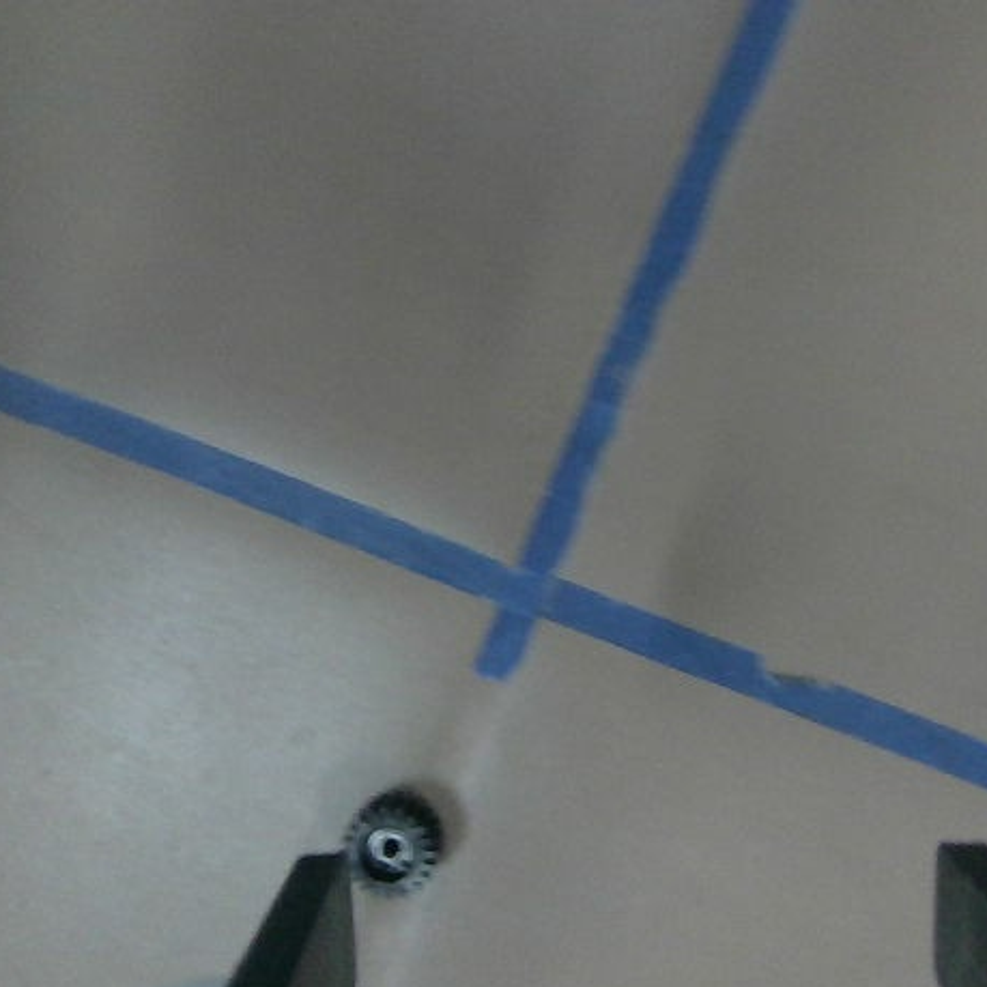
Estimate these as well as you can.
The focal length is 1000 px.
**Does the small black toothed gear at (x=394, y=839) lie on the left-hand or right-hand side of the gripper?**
Left.

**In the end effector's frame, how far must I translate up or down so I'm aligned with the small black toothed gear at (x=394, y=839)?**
Down by 2.6 centimeters.

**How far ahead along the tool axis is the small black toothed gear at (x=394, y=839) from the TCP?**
7.1 centimeters.

